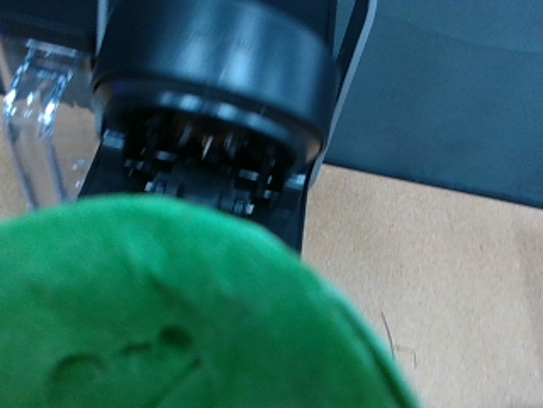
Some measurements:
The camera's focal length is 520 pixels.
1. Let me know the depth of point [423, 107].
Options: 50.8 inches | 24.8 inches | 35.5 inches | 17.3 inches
24.8 inches
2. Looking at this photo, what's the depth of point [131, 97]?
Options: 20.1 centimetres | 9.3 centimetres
20.1 centimetres
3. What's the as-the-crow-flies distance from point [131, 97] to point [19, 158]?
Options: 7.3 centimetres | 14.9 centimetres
14.9 centimetres
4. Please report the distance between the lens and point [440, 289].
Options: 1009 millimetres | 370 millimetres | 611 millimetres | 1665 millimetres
611 millimetres
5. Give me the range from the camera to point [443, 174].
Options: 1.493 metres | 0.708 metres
0.708 metres
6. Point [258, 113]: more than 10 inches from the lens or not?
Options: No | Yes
No
